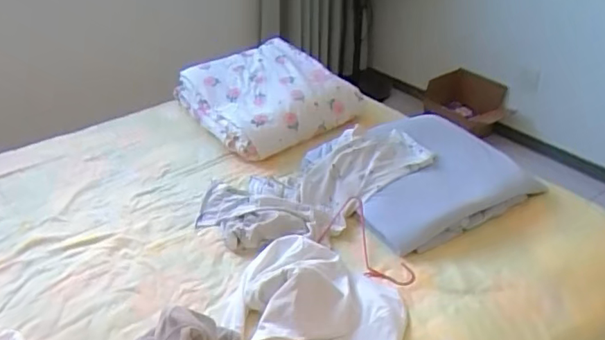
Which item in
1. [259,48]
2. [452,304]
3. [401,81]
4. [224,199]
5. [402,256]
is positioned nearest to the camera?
[452,304]

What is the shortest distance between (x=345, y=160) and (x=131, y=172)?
62.0cm

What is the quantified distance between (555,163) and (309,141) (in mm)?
1230

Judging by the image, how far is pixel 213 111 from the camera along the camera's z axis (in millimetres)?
1640

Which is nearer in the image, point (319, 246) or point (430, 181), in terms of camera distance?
point (319, 246)

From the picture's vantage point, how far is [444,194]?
143.3 cm

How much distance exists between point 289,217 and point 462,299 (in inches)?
16.76

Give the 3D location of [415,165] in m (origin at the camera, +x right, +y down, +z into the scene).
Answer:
(0.293, -0.012, 1.419)

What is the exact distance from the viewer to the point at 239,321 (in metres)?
1.07

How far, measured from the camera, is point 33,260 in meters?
1.23

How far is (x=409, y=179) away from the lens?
1.39 m

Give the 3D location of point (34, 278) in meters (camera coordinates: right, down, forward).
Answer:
(-0.621, 0.251, 1.211)

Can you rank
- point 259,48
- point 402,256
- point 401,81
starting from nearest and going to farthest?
point 402,256
point 259,48
point 401,81

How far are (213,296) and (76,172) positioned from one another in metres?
0.67

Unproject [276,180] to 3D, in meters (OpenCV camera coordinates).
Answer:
(-0.070, 0.028, 1.428)

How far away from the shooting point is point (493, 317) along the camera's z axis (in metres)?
1.08

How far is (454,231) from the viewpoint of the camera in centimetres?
127.1

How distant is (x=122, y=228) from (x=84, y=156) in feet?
1.24

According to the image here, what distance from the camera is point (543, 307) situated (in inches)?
43.83

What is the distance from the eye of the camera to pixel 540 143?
2282mm

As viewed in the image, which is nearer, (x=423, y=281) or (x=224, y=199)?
(x=423, y=281)

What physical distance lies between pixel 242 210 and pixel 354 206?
27.7 cm

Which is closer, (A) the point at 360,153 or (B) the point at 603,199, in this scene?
(A) the point at 360,153
